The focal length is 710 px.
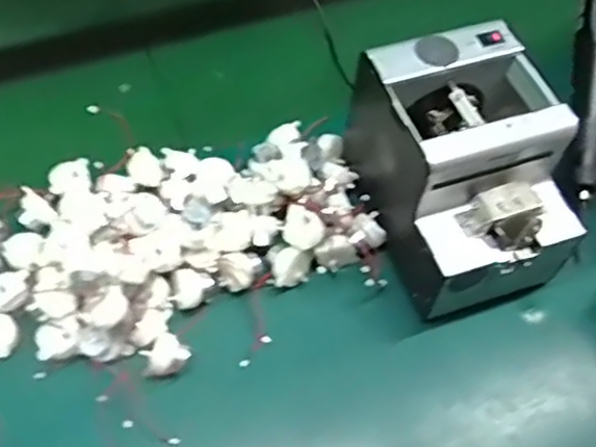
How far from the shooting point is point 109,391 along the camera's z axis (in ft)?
1.743

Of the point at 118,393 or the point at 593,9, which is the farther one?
the point at 593,9

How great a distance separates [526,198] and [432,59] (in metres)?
0.129

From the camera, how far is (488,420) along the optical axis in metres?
0.563

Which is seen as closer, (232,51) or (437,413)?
(437,413)

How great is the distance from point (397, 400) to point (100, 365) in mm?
233

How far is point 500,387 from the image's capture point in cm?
57.7

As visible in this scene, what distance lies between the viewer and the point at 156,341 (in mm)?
545

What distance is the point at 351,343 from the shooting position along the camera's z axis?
0.583 m

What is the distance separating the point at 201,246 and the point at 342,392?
163mm

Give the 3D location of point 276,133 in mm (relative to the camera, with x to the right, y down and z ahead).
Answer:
(-21, -84, 666)

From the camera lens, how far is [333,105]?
768 mm

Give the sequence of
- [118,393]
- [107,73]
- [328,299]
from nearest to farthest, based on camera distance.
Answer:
[118,393] < [328,299] < [107,73]

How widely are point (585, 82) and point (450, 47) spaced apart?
0.141 metres

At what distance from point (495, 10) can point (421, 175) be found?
503 mm

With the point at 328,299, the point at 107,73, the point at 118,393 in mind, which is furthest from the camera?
the point at 107,73

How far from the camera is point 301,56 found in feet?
2.560

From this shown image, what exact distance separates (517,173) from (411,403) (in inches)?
8.13

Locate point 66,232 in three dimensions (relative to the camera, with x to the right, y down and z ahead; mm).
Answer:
(-189, 7, 574)

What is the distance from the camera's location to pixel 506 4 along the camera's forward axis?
0.934 m

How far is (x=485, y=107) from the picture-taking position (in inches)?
23.68

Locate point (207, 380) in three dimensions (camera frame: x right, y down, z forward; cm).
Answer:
(-7.1, 12.3, 54.9)

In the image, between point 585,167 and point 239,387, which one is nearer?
point 239,387
